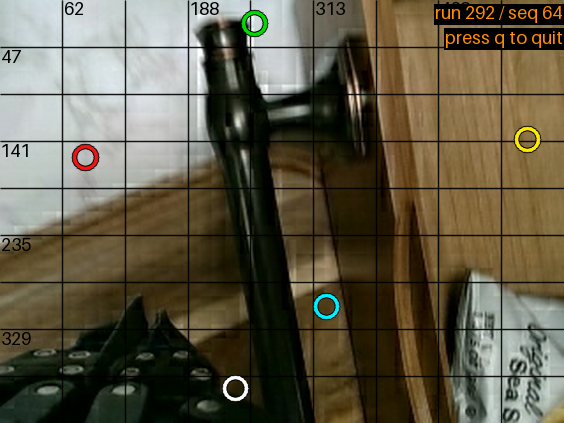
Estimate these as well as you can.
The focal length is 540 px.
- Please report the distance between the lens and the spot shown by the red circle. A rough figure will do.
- 298 mm
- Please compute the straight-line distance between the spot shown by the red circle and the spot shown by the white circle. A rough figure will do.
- 155 mm
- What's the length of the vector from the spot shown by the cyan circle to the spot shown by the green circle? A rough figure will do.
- 167 mm
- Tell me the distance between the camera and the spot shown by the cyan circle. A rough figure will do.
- 316 mm
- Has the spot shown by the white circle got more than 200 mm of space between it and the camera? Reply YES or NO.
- YES
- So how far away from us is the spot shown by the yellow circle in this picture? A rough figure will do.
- 318 mm
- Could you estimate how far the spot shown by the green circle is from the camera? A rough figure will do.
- 312 mm
